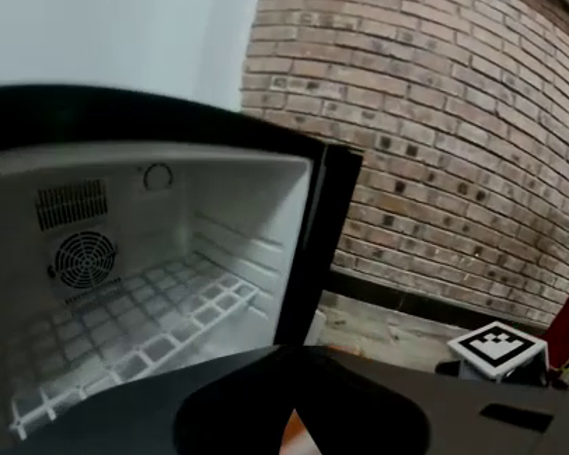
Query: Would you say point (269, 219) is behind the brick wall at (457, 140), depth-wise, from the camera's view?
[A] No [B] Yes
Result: [A] No
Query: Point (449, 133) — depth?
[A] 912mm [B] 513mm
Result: [B] 513mm
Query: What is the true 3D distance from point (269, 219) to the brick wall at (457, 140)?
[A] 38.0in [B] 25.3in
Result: [B] 25.3in
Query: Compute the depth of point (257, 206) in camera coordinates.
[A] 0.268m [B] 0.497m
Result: [A] 0.268m
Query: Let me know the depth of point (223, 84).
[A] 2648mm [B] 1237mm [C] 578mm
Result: [C] 578mm
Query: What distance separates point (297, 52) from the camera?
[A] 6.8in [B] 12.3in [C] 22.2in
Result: [C] 22.2in
